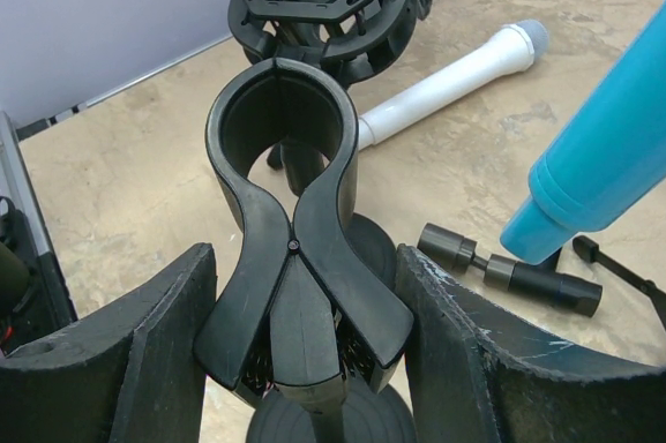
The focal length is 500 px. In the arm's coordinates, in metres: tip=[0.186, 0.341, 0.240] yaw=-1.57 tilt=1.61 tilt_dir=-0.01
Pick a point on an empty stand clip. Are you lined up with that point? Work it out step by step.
Empty stand clip: at (292, 294)
Where the gripper would land if lowered vertically: (305, 284)
Gap right in the image ≈ 0.001 m
Gap up in the image ≈ -0.021 m
Image right, in the arm's axes = (cos(yaw), sin(yaw)) = (cos(-1.57), sin(-1.57)) = (0.001, -1.000)
Image up, in the arm's axes = (-sin(yaw), cos(yaw)) = (1.000, 0.001)
Move = gap right × image right + gap up × image up = 0.001 × (0.001, -1.000) + (-0.021) × (1.000, 0.001) = (-0.021, -0.001) m
New position = tip + move = (0.186, 0.341) + (-0.021, -0.001) = (0.165, 0.340) m
Length of the move = √((-0.021)² + (-0.001)²) = 0.021 m
Lined up (within 0.02 m)? 0.021 ≥ 0.02, so no
